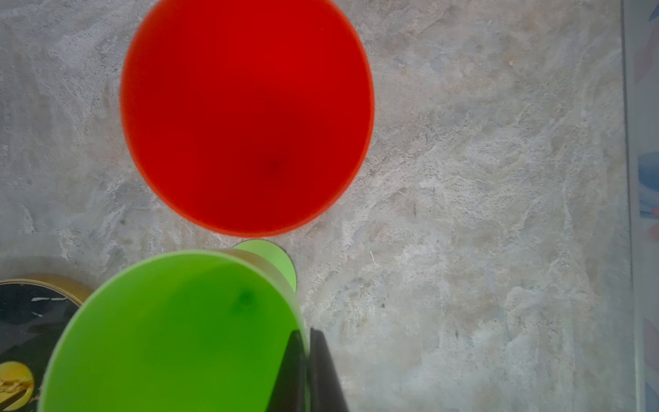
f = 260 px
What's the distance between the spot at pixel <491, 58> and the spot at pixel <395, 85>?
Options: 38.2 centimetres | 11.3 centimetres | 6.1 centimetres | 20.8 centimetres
11.3 centimetres
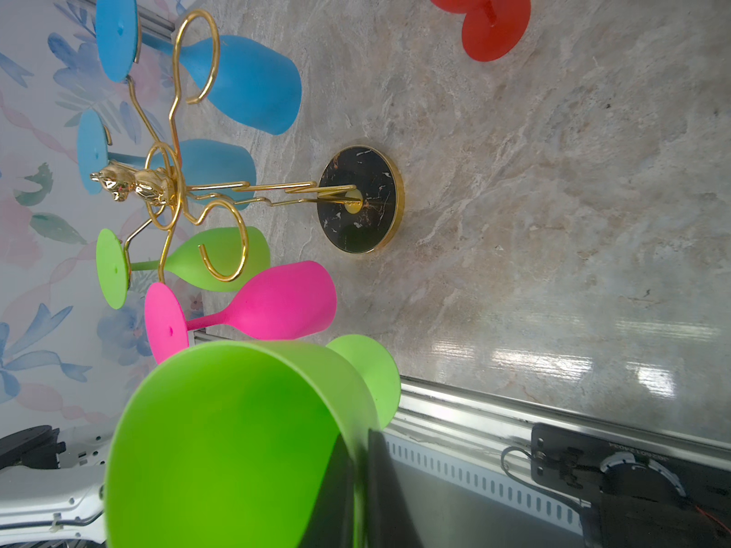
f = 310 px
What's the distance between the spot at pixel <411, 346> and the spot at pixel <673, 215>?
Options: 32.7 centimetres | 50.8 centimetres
32.7 centimetres
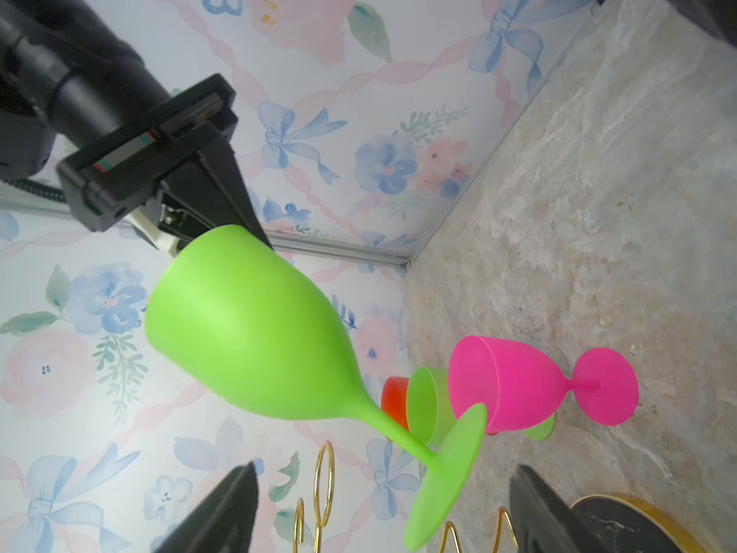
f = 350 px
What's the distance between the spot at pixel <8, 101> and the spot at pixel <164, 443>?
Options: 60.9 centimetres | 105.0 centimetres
60.9 centimetres
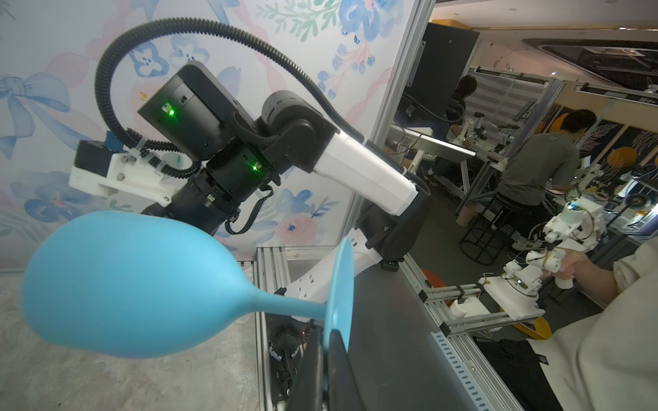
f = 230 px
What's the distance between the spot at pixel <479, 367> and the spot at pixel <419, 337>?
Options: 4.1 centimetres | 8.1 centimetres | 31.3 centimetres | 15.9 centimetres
15.9 centimetres
